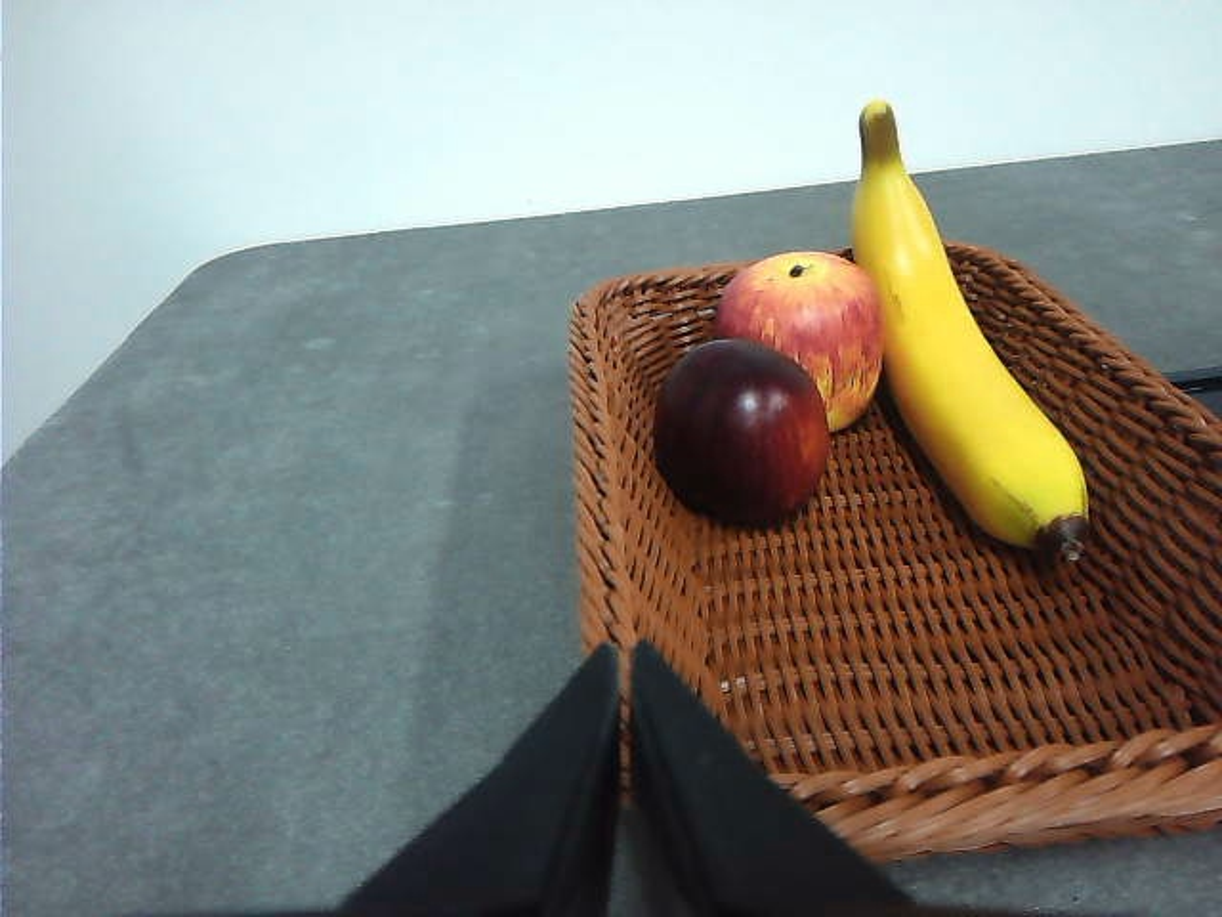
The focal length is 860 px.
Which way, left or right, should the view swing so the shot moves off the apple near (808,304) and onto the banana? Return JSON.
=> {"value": "right"}
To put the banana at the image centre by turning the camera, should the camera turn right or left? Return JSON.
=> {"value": "right"}
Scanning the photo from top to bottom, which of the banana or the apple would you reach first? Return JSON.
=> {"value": "the apple"}
